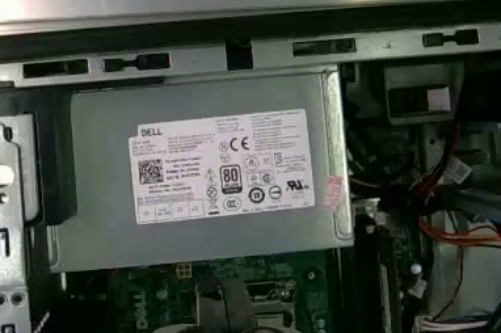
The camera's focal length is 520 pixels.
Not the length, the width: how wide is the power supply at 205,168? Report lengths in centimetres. 7.5
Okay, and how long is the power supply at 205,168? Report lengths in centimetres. 11.6
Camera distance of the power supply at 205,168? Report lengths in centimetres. 22.3
